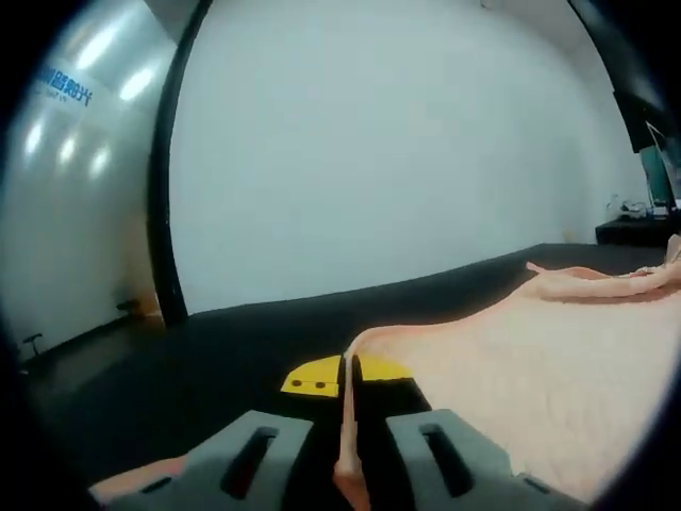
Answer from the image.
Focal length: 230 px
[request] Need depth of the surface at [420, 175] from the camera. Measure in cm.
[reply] 53.9 cm
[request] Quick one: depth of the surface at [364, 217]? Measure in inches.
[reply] 21.0 in
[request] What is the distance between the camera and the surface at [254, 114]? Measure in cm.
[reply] 47.2 cm
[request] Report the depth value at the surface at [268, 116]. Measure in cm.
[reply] 47.8 cm
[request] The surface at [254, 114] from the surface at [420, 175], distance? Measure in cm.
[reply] 47.1 cm
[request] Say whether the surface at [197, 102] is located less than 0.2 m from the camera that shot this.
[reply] Nope
